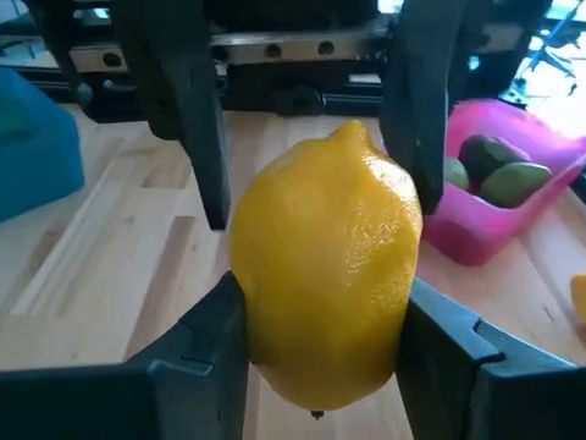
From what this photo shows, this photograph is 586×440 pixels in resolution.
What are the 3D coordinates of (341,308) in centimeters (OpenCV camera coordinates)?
(0.9, 1.7, 7.8)

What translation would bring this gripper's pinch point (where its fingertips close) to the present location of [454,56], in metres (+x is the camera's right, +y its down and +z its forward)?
(0.046, -0.075, 0.028)

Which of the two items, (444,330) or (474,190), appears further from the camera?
(474,190)

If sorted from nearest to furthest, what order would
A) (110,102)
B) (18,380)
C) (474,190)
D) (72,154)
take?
1. (18,380)
2. (110,102)
3. (72,154)
4. (474,190)

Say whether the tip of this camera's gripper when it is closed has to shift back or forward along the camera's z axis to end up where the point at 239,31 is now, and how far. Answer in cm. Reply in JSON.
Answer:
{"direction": "forward", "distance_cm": 3.6}

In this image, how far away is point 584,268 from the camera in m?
0.333

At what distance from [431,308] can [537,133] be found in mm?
410

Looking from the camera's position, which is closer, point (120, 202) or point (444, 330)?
point (444, 330)

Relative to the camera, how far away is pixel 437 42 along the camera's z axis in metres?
0.122

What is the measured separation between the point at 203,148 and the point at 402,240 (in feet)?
0.190

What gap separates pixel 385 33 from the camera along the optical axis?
0.479 ft

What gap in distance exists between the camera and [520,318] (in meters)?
0.289

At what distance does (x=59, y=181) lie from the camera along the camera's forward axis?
0.356m

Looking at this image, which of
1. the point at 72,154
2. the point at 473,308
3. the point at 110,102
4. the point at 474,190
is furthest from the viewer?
the point at 474,190

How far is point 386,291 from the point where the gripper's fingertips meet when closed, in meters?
0.030

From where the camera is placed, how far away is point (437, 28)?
0.122 metres

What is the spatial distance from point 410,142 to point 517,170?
282mm

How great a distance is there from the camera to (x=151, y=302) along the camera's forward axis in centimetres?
28.3

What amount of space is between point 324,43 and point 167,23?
0.057 metres

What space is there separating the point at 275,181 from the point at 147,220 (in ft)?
0.956

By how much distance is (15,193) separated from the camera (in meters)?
0.333

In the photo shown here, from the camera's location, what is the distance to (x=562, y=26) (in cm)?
281.7

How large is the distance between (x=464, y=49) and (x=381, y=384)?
113 millimetres

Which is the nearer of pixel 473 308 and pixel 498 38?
pixel 498 38

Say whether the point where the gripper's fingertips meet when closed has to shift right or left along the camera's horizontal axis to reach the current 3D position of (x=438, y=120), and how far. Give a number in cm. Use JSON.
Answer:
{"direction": "right", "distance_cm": 3.1}

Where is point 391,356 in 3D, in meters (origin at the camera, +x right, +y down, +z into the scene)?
(0.022, 0.030, 0.087)

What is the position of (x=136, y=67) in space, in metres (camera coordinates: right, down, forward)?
(-0.053, -0.051, 0.132)
